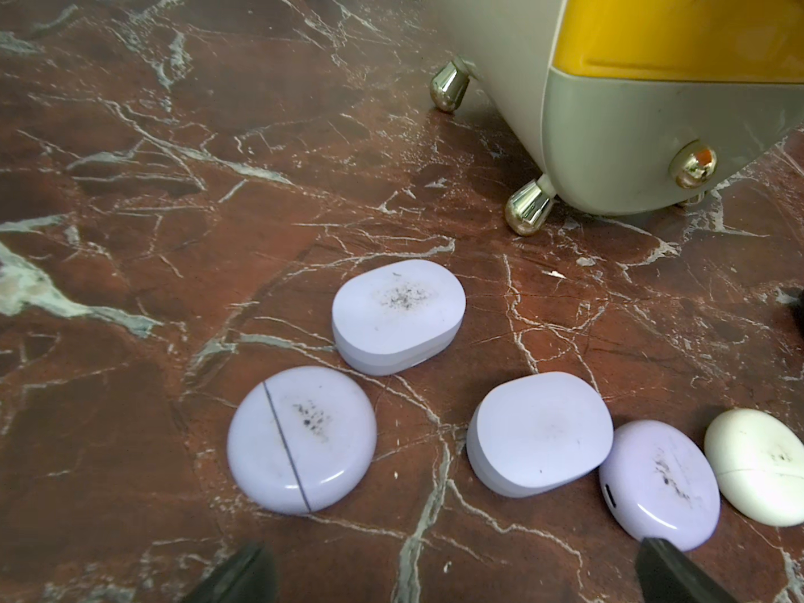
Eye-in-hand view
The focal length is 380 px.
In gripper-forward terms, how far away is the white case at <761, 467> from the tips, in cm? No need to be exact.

The white case at <761, 467>: 6cm.

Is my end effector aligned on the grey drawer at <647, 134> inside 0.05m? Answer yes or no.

No.

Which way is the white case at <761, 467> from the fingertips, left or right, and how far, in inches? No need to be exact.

Roughly 5in to the right for the white case at <761, 467>.

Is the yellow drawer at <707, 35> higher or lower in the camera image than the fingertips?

The yellow drawer at <707, 35> is higher in the camera image.

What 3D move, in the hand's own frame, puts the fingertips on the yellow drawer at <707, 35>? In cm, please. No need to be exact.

In the gripper's frame, the offset from the fingertips to the yellow drawer at <707, 35> is 10cm to the right, 12cm up and 13cm forward.

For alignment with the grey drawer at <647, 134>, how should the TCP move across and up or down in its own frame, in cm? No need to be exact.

In the gripper's own frame, pointing the fingers straight at the grey drawer at <647, 134> calls for a shift of 9cm to the right and 9cm up.

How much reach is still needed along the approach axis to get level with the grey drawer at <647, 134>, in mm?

Roughly 146mm ahead of the tips.

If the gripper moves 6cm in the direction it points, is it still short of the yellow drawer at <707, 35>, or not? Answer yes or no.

Yes.

